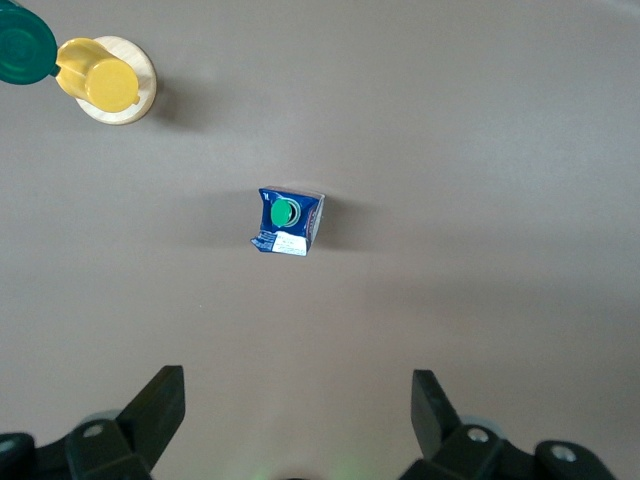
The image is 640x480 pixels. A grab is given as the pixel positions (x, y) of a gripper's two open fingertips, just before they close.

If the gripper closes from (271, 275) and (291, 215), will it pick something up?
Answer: No

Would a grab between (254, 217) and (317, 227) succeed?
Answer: Yes

